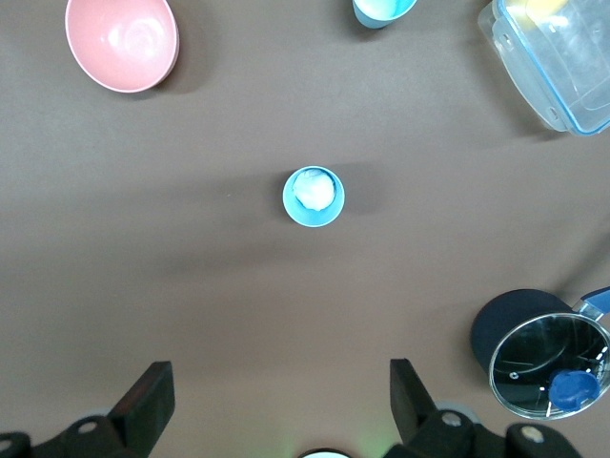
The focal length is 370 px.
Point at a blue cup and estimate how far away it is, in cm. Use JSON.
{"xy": [310, 218], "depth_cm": 51.9}
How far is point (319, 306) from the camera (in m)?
0.582
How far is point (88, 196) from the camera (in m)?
0.552
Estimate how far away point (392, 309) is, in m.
0.579
